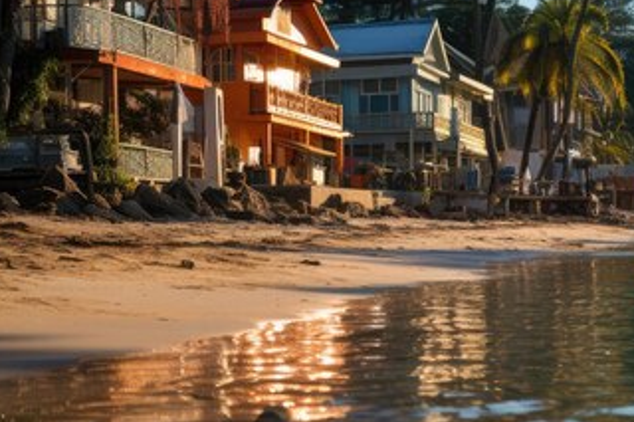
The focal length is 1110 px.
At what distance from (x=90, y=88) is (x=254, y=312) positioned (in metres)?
19.4

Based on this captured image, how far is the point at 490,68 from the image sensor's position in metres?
61.3

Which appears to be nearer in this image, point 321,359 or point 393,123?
point 321,359

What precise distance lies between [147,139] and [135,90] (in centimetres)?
245

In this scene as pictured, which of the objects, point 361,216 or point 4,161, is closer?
point 4,161

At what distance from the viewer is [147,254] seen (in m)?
13.2

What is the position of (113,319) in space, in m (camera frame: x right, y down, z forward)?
(-1.48, 0.81, 8.28)

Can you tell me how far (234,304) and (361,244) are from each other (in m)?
9.41

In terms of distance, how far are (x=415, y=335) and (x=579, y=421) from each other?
3.46 meters

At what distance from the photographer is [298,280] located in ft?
42.0

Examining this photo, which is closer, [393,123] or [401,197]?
[401,197]

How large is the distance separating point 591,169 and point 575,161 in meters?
2.14

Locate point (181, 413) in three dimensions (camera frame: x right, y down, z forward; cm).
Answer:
(-59, 88, 484)

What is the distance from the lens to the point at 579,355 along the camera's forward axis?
6941 millimetres

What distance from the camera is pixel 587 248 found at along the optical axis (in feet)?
89.9

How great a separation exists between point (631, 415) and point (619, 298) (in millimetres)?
7418

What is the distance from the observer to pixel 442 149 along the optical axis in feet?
177

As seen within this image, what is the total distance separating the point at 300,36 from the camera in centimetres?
4115

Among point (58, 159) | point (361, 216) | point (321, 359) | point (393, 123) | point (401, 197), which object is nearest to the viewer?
point (321, 359)

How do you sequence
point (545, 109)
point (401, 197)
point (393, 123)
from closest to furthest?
1. point (401, 197)
2. point (393, 123)
3. point (545, 109)

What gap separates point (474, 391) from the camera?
5444 mm

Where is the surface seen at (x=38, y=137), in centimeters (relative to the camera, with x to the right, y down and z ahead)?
(-491, -128, 2036)

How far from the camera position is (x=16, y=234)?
1371 cm
